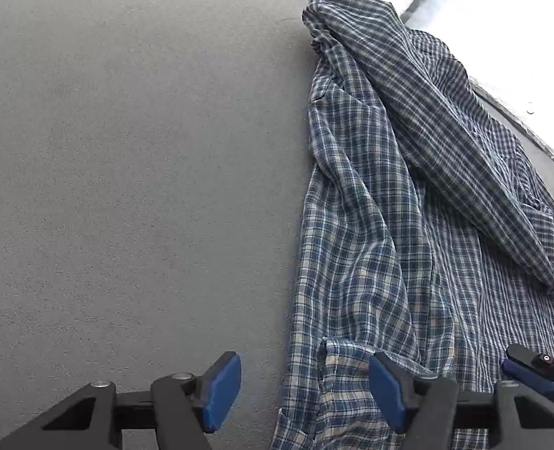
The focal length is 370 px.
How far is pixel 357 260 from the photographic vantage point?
24.4cm

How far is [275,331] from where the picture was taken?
20.4 cm

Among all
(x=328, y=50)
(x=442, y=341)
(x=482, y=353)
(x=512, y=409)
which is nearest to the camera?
(x=512, y=409)

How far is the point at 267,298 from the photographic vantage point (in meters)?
0.213

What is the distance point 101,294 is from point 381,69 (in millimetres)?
305

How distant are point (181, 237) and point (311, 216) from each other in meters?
0.092

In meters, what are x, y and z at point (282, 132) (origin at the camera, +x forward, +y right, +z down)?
(0.294, 0.004, -0.075)

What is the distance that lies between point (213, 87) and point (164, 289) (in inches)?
7.06

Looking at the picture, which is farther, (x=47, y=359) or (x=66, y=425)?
(x=47, y=359)

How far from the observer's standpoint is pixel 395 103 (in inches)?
12.59

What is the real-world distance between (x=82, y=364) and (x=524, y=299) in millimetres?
395

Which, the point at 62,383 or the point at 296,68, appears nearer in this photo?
the point at 62,383

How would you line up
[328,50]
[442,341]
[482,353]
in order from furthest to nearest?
[328,50]
[482,353]
[442,341]

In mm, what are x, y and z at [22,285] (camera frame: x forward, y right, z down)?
(158, -132, 26)

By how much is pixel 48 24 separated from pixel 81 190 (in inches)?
8.12

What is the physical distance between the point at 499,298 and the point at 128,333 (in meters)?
0.323

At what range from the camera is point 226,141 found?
0.265 meters

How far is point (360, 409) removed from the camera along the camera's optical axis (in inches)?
7.44

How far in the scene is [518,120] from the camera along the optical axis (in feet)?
2.062

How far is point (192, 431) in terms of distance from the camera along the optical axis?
0.066 meters

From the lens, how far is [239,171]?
0.835ft

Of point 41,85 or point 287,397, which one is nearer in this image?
point 287,397

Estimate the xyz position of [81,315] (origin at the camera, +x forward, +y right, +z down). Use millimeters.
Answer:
(165, -99, 42)
